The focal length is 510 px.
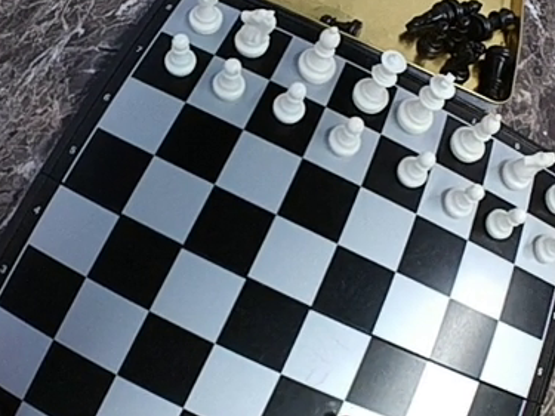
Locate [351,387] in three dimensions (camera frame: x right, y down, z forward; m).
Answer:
(0.034, 0.080, 0.218)

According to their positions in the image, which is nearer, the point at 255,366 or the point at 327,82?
the point at 255,366

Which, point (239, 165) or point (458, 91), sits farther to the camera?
point (458, 91)

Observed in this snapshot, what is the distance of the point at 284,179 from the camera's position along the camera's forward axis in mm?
239

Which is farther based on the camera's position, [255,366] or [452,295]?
[452,295]

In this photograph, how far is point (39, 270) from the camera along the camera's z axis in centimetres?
20.8

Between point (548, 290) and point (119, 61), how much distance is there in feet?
0.847

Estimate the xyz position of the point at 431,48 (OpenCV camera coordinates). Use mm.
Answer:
(95, -96, 291)

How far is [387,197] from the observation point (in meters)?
0.246

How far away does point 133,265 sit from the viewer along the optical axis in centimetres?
21.6

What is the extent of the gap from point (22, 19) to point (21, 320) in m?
0.173

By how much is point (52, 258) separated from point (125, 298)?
1.48 inches

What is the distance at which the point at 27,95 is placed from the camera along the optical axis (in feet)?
0.803

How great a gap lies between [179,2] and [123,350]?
0.181 m

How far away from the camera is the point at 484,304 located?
0.788 feet

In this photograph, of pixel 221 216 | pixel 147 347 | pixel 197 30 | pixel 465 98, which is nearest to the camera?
pixel 147 347

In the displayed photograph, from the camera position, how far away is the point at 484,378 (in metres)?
0.230

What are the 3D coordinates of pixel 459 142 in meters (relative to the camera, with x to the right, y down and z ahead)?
(0.096, -0.033, 0.255)

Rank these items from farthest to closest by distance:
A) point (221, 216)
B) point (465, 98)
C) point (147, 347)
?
point (465, 98), point (221, 216), point (147, 347)

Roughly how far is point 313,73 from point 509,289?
152mm

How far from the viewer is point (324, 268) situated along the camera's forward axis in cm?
23.1

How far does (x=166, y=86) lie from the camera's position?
24.3cm

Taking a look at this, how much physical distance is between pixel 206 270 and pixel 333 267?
0.190ft
